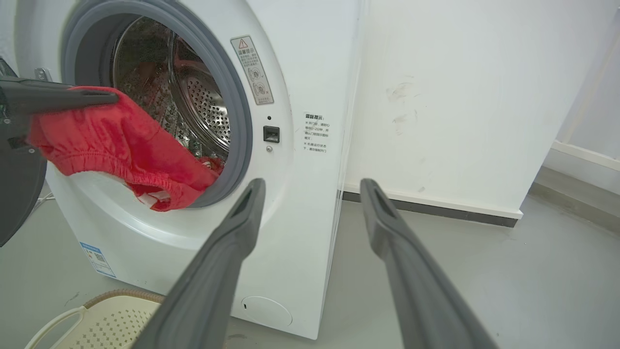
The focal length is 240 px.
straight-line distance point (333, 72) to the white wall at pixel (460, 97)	696 millimetres
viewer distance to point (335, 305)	607 millimetres
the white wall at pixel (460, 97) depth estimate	752 millimetres
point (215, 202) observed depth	407 millimetres
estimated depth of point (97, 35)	349 millimetres
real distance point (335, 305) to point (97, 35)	729 millimetres
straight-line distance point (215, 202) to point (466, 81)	805 millimetres
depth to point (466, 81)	730 millimetres
